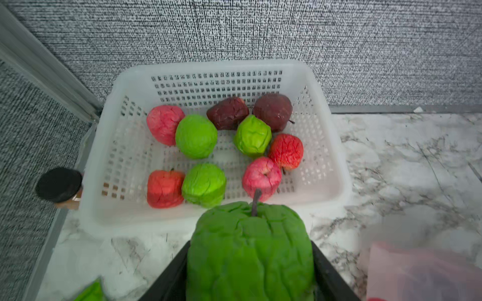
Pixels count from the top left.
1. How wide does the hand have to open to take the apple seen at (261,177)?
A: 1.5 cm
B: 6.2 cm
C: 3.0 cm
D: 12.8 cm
B
